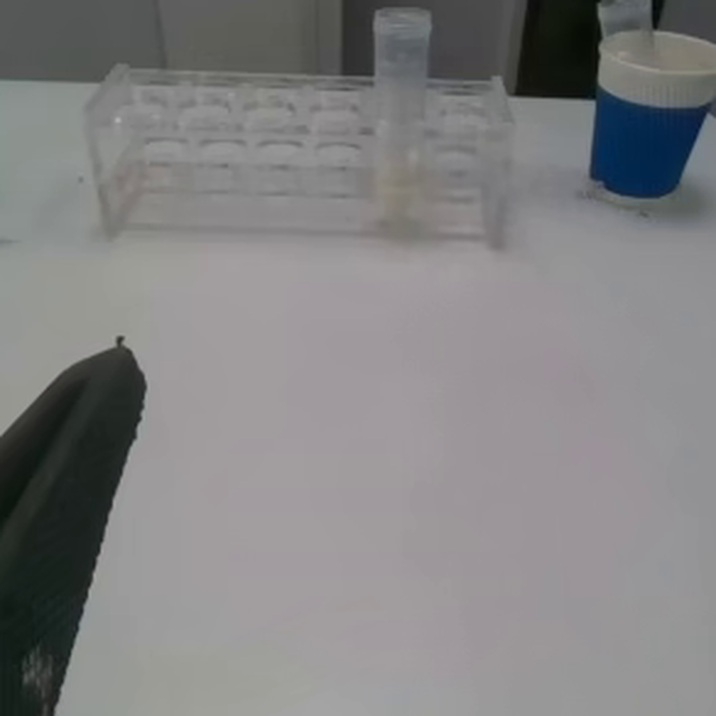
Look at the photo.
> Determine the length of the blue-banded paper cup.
10.4 cm
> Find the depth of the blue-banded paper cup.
45.7 cm
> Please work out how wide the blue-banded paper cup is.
6.2 cm
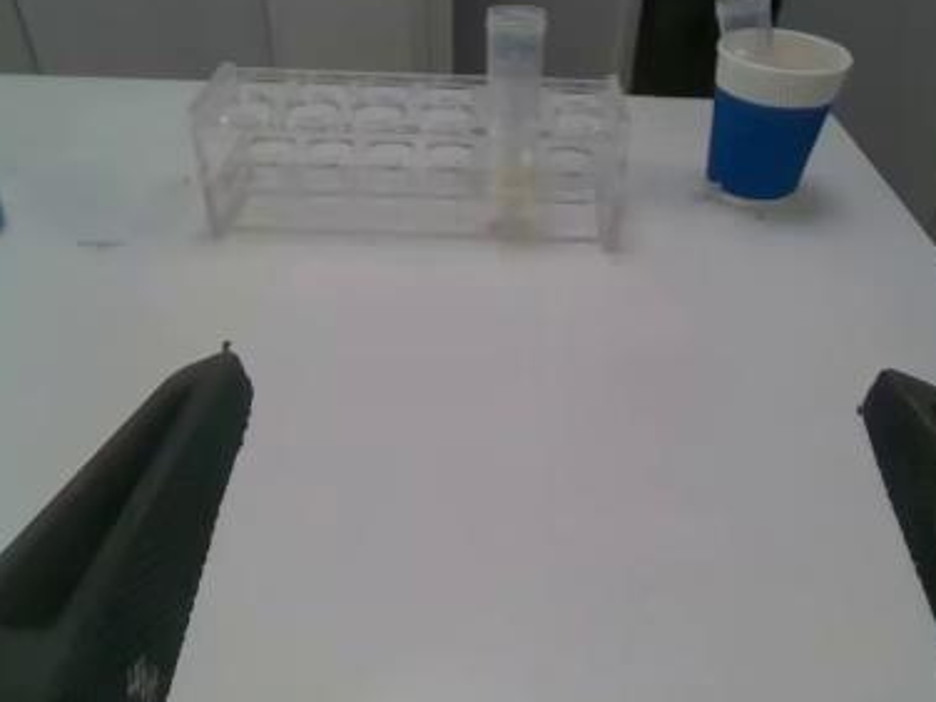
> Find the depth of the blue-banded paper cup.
45.3 cm
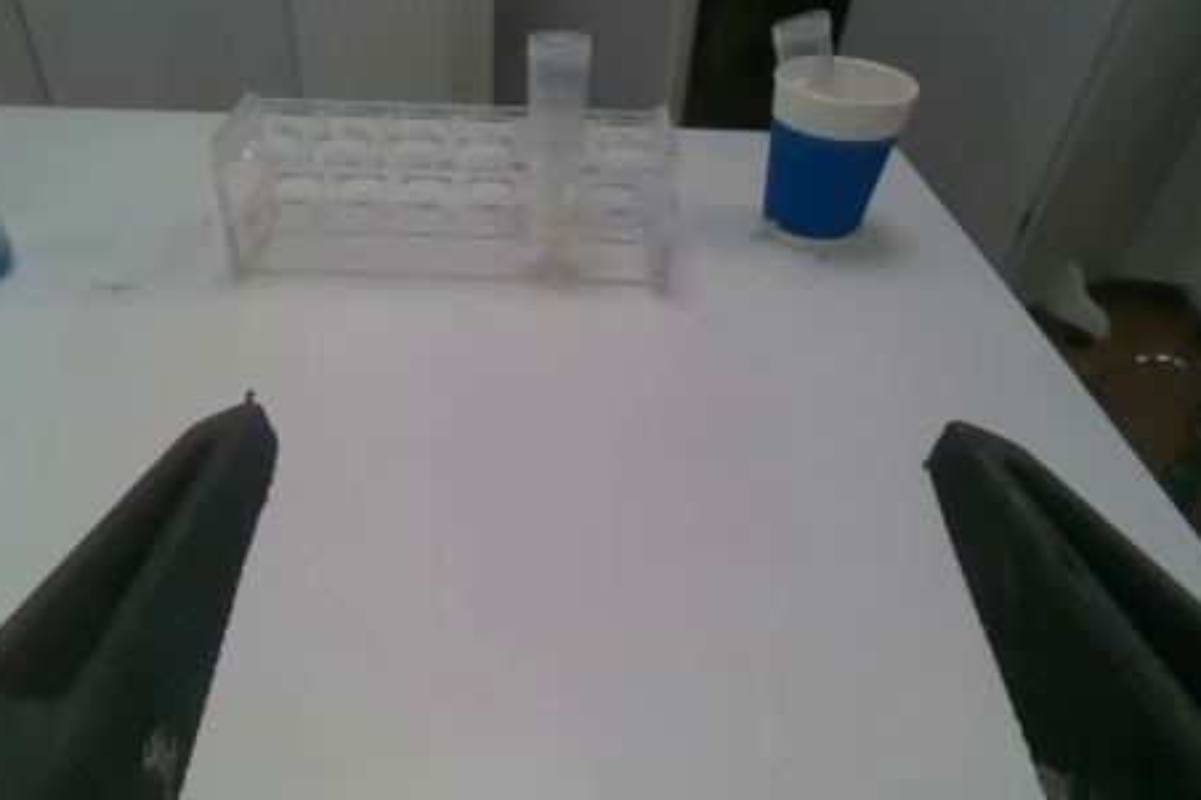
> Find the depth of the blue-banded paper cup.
45.8 cm
